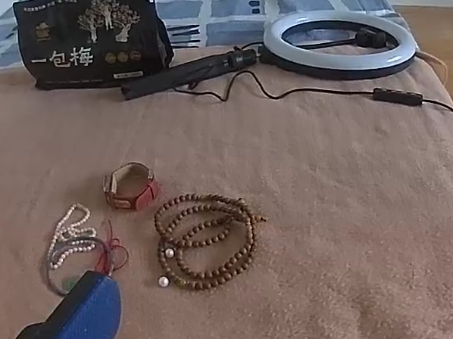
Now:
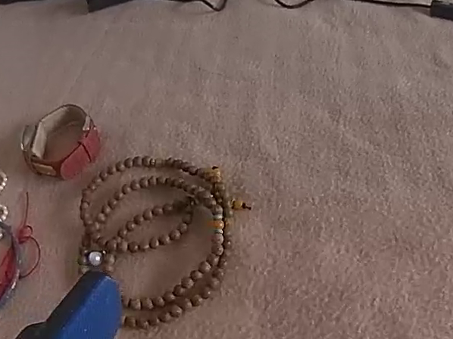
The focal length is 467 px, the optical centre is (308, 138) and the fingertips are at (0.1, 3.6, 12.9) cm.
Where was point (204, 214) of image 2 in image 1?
[238, 224]
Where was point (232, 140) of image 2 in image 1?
[248, 183]
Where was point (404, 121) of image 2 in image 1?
[358, 167]
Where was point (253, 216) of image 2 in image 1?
[268, 224]
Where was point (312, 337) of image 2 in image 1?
[311, 285]
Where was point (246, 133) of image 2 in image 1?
[257, 179]
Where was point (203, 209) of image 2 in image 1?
[237, 221]
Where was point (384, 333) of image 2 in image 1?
[353, 281]
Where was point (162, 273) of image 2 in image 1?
[216, 257]
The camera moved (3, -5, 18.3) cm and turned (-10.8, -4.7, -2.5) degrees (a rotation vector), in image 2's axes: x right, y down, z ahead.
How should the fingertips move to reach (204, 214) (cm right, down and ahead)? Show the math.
Match in image 1: (238, 224)
Lens distortion: small
With the camera's turn undone = (238, 224) rotated by (10.8, 4.7, 2.5) degrees = (276, 132)
Shift in y = 132 - 214 = -82 px
Pixels from centre = 132 - 138 = -6 px
Depth = (focal length * move down - pixels from centre * move ahead) / shift = (467 * (-5) - (-6) * 18.3) / (-82) = (-2335 - (-109.8)) / (-82) = -2225.2 / (-82) = 27.1 cm
Right of the camera ≈ -6.2 cm
Down from the camera ≈ 4.5 cm
From the fingertips = (right, down, depth) - fingertips = (-6.2, 4.5, 27.1) - (0.1, 3.6, 12.9) = (-6.3, 0.9, 14.2) cm
Between the fingers? no
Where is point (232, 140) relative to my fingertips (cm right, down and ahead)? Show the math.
Match in image 1: (248, 183)
Lens distortion: small
With the camera's turn undone = (248, 183) rotated by (10.8, 4.7, 2.5) degrees = (287, 93)
Shift in x = 287 - 232 = 55 px
Pixels from centre = 287 - 308 = -21 px
Depth = (focal length * move right - pixels from centre * move ahead) / shift = (467 * 3 - (-21) * 18.3) / 55 = (1401 - (-384.3)) / 55 = 1785.3 / 55 = 32.5 cm
Right of the camera = (x - centre x) * depth / focal length = (232 - 308) * 32.5 / 467 = -5.3 cm
Down from the camera = (y - centre y) * depth / focal length = (140 - 138) * 32.5 / 467 = 0.1 cm
From the fingertips = (right, down, depth) - fingertips = (-5.3, 0.1, 32.5) - (0.1, 3.6, 12.9) = (-5.4, -3.5, 19.6) cm
Between the fingers? no
